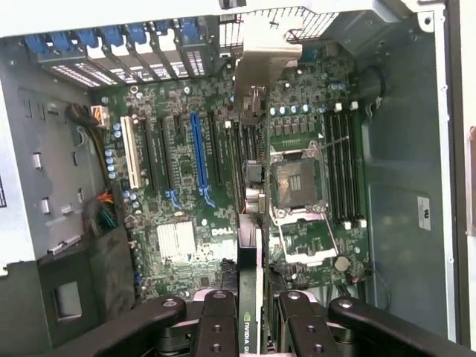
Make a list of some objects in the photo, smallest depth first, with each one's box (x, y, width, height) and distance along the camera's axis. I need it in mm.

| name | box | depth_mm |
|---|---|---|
| black ram slot | [208, 112, 16, 74] | 353 |
| black ram slot | [141, 120, 18, 73] | 355 |
| black ram slot | [157, 118, 18, 72] | 355 |
| blue expansion slot | [190, 112, 26, 96] | 360 |
| black ram slot | [234, 123, 12, 44] | 362 |
| green motherboard | [95, 51, 274, 249] | 363 |
| black ram slot | [249, 126, 9, 34] | 363 |
| black ram slot | [226, 129, 18, 83] | 365 |
| black ram slot | [242, 127, 11, 33] | 366 |
| black ram slot | [347, 114, 16, 104] | 370 |
| black ram slot | [332, 115, 16, 104] | 371 |
| cpu socket | [271, 141, 56, 83] | 373 |
| black ram slot | [342, 114, 16, 105] | 373 |
| black ram slot | [338, 114, 16, 105] | 375 |
| black ram slot | [324, 115, 17, 105] | 375 |

